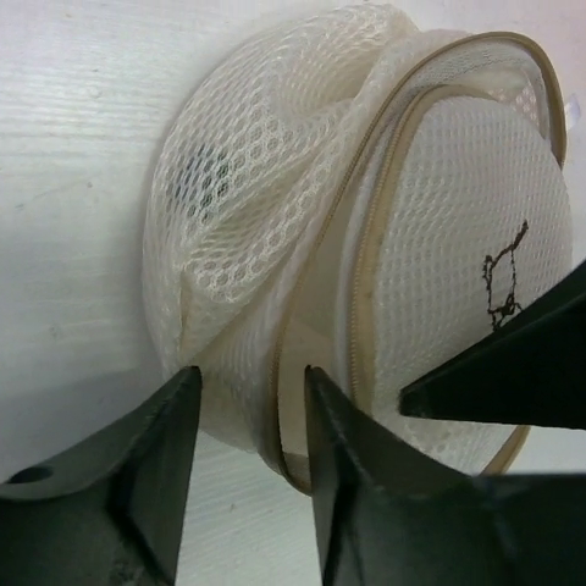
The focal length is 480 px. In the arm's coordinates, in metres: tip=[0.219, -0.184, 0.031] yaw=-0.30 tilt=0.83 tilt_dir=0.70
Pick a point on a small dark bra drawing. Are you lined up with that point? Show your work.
Small dark bra drawing: pixel (501, 311)
Going straight down, the gripper lands at: (258, 375)
Gap right in the picture ≈ 0.092 m
Gap up in the picture ≈ 0.015 m
Picture right, in the arm's axes = (cos(yaw), sin(yaw)) = (cos(-0.30), sin(-0.30)) = (0.955, -0.296)
Picture up, in the arm's axes = (-sin(yaw), cos(yaw)) = (0.296, 0.955)
Move = gap right × picture right + gap up × picture up = 0.092 × (0.955, -0.296) + 0.015 × (0.296, 0.955) = (0.092, -0.013) m
New position = tip + move = (0.219, -0.184) + (0.092, -0.013) = (0.311, -0.197) m
Distance to move = √(0.092² + (-0.013)²) = 0.093 m
Lined up (within 0.02 m)? 0.093 ≥ 0.02, so no
